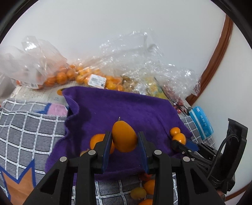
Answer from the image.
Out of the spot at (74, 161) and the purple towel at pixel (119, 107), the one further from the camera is the purple towel at pixel (119, 107).
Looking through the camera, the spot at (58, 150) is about 109 millimeters away.
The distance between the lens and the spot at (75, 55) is 279 millimeters.
